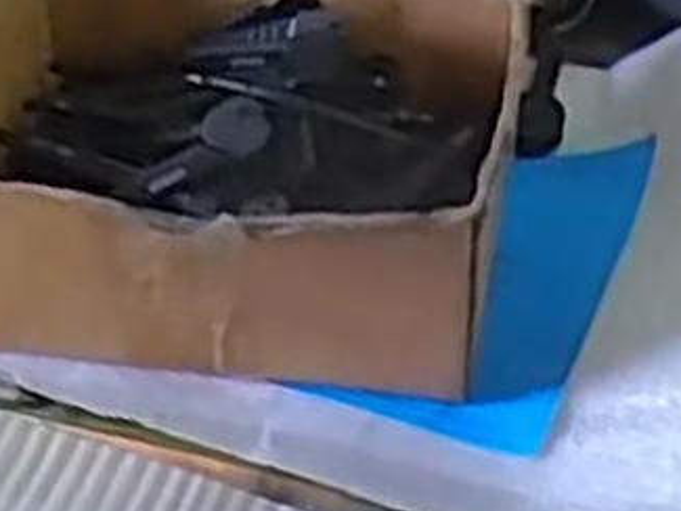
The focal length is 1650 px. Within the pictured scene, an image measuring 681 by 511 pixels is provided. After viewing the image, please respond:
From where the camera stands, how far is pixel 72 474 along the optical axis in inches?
17.77

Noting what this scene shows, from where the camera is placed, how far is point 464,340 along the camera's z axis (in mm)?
438

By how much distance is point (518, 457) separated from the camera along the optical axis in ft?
1.435

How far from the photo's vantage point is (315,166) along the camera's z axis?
1.494 feet

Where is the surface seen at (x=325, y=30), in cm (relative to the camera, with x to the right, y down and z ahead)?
(-0.4, -6.7, 49.4)

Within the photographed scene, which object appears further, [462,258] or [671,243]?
[671,243]

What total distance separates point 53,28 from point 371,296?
0.157 meters

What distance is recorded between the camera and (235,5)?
511 millimetres

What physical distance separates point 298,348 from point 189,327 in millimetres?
30

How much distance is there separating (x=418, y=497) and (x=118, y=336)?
94 mm

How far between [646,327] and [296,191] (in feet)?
0.340

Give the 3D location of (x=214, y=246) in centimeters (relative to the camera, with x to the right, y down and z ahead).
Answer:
(-3.2, -0.2, 42.5)

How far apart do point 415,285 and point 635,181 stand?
0.108 m

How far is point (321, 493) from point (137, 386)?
0.197 feet

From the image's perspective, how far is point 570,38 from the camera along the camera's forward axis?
58.4 centimetres

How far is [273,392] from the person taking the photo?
45.8cm

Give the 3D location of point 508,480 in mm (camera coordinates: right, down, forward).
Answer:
(44, 59, 430)

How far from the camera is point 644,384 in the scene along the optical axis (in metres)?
0.441

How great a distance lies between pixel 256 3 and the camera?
0.512m
